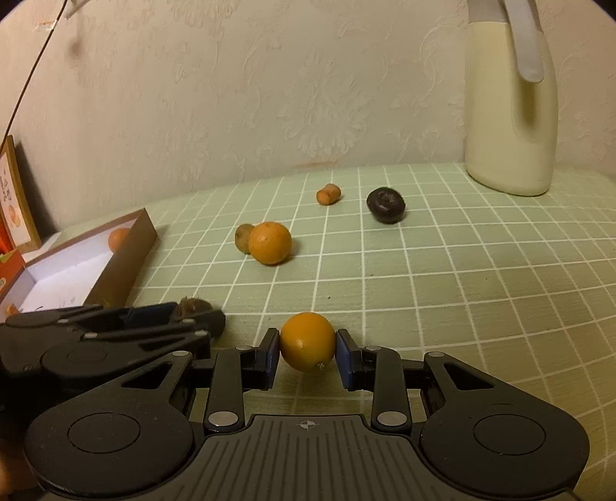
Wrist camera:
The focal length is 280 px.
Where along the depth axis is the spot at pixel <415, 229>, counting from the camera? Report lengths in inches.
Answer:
11 inches
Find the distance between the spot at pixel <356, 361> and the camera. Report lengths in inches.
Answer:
4 inches
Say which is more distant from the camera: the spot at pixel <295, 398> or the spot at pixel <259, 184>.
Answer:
the spot at pixel <259, 184>
